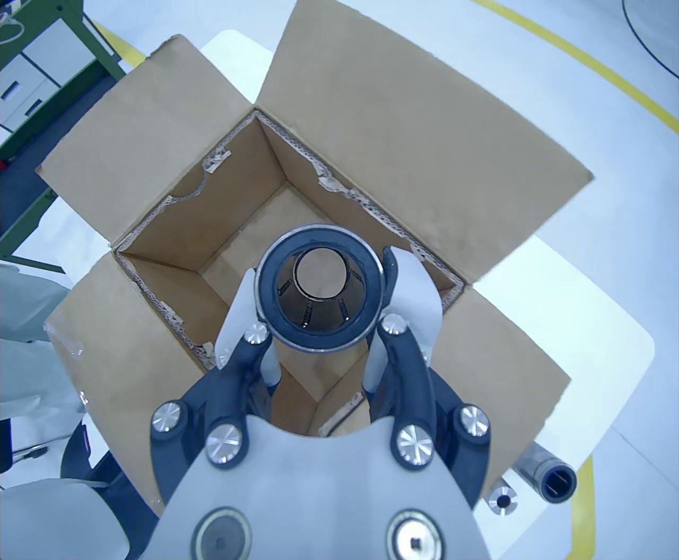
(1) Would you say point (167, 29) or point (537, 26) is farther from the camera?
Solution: Point (167, 29) is further away.
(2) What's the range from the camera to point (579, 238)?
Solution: The camera is 92.5 centimeters from point (579, 238).
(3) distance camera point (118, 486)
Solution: The depth is 58.5 centimeters.
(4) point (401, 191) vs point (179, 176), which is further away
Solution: Point (179, 176).
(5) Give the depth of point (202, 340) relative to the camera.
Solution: I'd estimate 26.6 centimeters.
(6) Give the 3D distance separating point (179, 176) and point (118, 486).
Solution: Close to 81.7 centimeters.
